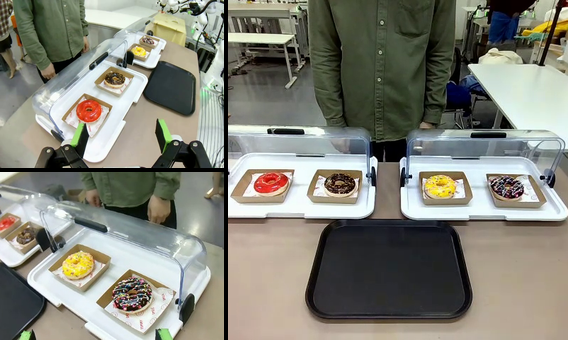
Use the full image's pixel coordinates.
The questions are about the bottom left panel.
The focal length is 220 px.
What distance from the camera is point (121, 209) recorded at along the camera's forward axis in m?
0.916

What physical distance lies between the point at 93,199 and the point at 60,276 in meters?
0.454

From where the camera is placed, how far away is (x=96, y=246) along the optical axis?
715mm

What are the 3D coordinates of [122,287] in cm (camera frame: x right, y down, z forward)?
(2.6, 7.4, 51.8)

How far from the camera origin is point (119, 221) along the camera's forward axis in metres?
0.469

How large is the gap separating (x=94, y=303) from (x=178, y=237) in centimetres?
26.8

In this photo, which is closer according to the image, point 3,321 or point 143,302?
point 143,302

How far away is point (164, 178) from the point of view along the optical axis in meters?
0.666

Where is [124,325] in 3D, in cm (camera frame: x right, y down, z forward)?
(2.9, 15.8, 48.4)

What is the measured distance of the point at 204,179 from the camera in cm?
278.9

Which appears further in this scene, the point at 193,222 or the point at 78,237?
the point at 193,222

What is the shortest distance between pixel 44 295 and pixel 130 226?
0.299m

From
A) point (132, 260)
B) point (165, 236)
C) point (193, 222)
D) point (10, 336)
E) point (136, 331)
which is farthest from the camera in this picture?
point (193, 222)

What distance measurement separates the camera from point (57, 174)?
334.4 centimetres

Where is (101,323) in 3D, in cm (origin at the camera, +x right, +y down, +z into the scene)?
(-2.6, 15.7, 50.0)

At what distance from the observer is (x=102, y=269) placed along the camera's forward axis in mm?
595

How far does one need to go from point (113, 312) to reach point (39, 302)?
222 mm

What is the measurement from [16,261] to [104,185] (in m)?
0.437

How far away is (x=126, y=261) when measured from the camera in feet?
2.081

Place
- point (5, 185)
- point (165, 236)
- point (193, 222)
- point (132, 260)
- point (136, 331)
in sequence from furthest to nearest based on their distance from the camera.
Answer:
point (193, 222) > point (5, 185) > point (132, 260) > point (136, 331) > point (165, 236)

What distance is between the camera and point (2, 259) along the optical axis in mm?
732

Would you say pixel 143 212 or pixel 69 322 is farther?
pixel 143 212

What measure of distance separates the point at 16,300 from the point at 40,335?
0.526 ft
